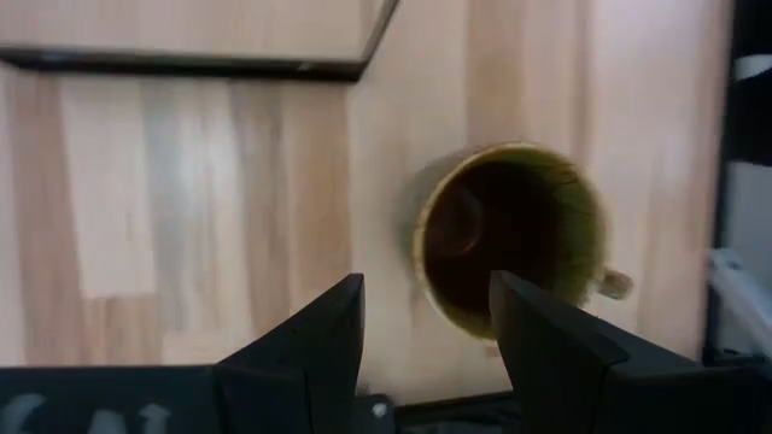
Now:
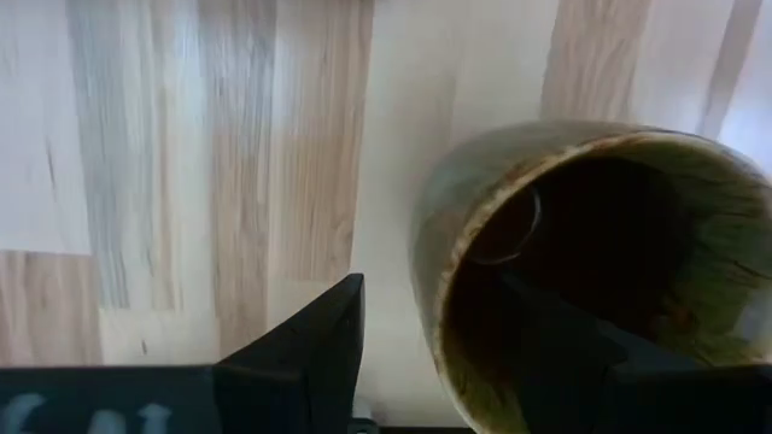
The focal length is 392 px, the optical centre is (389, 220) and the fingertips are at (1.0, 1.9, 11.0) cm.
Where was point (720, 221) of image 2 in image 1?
[562, 188]
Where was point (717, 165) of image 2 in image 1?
[547, 156]
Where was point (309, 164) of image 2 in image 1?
[314, 203]
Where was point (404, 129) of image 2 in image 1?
[377, 169]
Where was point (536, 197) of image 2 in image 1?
[474, 202]
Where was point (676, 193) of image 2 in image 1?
[540, 178]
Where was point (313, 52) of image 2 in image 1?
[309, 128]
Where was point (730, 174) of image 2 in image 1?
[554, 160]
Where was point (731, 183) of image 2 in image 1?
[556, 165]
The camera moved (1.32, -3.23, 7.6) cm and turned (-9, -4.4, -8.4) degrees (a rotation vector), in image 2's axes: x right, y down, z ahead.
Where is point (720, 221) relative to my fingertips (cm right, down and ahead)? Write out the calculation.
Same point in image 1: (562, 188)
Lens distortion: small
Without the rotation = (562, 188) rotated by (9, 4.4, 8.4) degrees = (611, 152)
Parallax in x = 611 - 720 = -109 px
Pixels from centre = 611 - 389 = 222 px
Depth = (focal length × move right - pixels from centre × move ahead) / parallax = (392 × 1.32 - 222 × 7.6) / (-109) = (517.44 - 1687.2) / (-109) = -1169.76 / (-109) = 10.7 cm
Right of the camera ≈ 9.2 cm
Down from the camera ≈ 0.0 cm
Offset = (right, down, depth) - fingertips = (9.2, 0.0, 10.7) - (1.0, 1.9, 11.0) = (8.2, -1.9, -0.3) cm
If I closed now, would that point be between the fingertips? no
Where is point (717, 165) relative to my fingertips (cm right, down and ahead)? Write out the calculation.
Same point in image 1: (547, 156)
Lens distortion: small
Without the rotation = (547, 156) rotated by (9, 4.4, 8.4) degrees = (603, 115)
Parallax in x = 603 - 717 = -114 px
Pixels from centre = 603 - 389 = 214 px
Depth = (focal length × move right - pixels from centre × move ahead) / parallax = (392 × 1.32 - 214 × 7.6) / (-114) = (517.44 - 1626.4) / (-114) = -1108.96 / (-114) = 9.7 cm
Right of the camera ≈ 8.3 cm
Down from the camera ≈ -1.4 cm
Offset = (right, down, depth) - fingertips = (8.3, -1.4, 9.7) - (1.0, 1.9, 11.0) = (7.3, -3.3, -1.3) cm
If I closed now, would that point be between the fingertips? no
